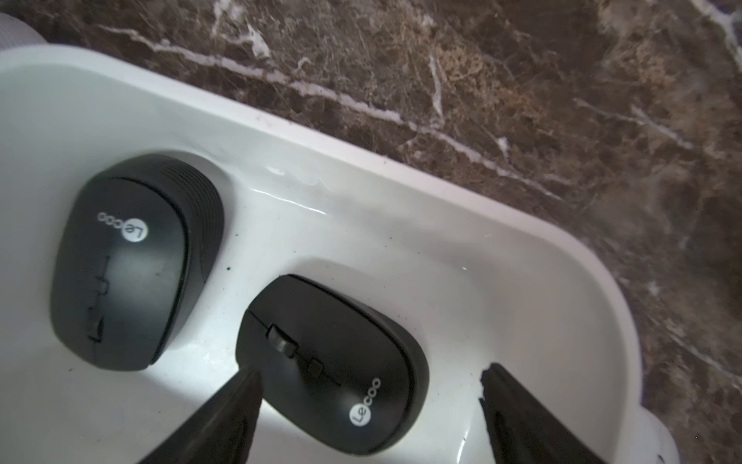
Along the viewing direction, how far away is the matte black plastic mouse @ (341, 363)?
11.8cm
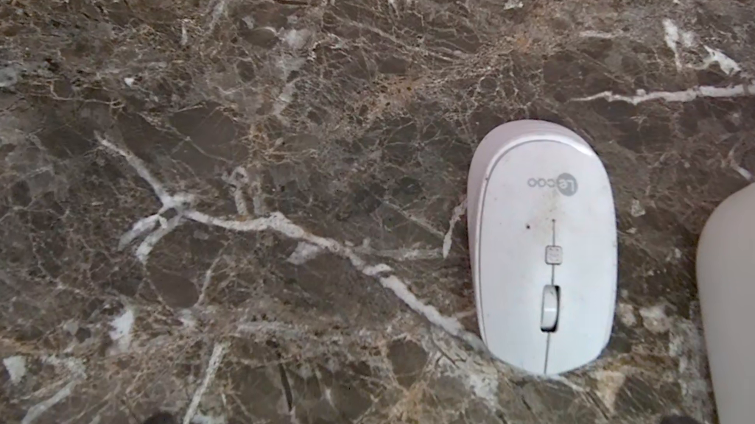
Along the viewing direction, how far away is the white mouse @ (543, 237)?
19.0cm
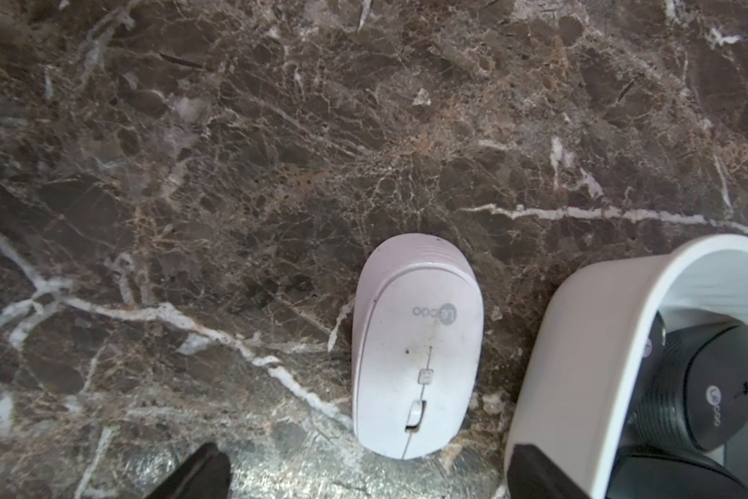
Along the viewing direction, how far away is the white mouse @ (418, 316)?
14.3cm
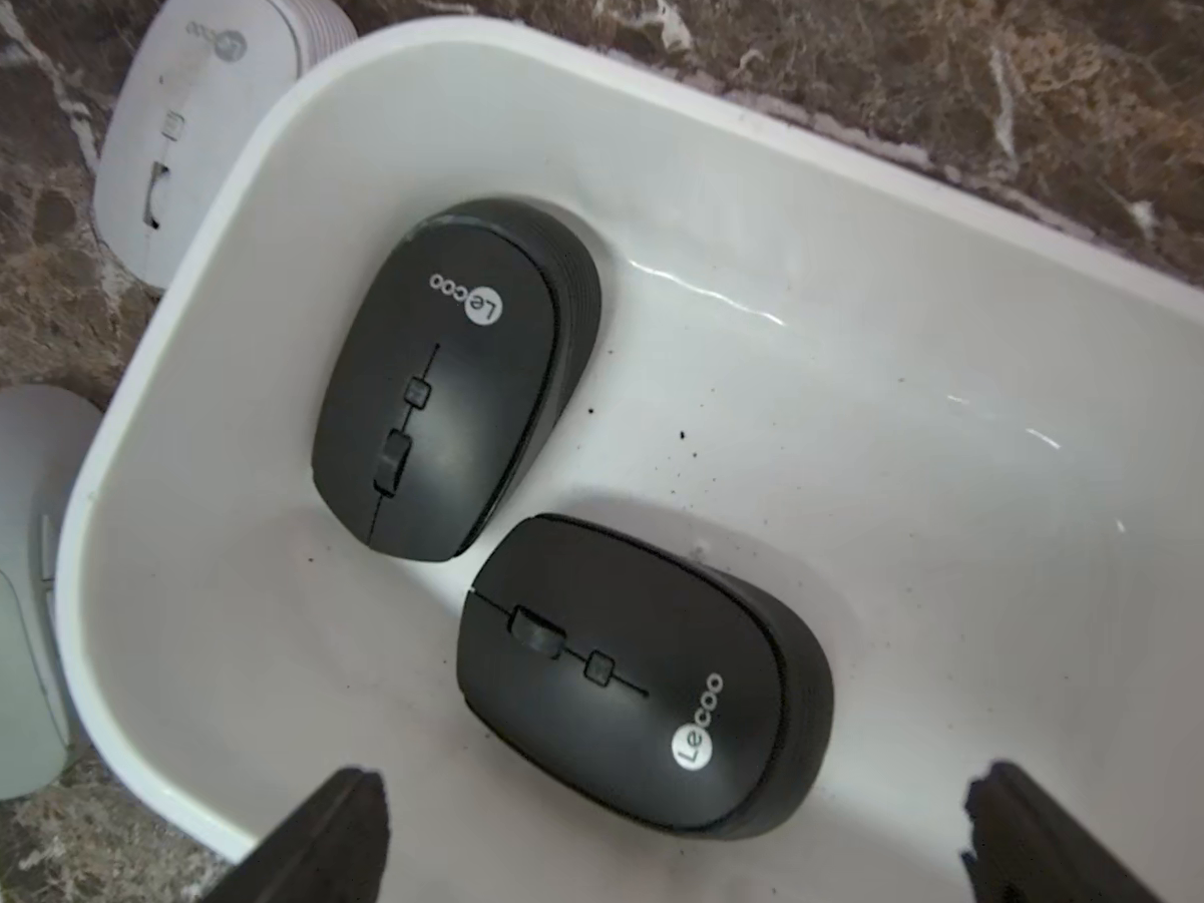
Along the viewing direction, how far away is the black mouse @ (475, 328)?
17.3cm
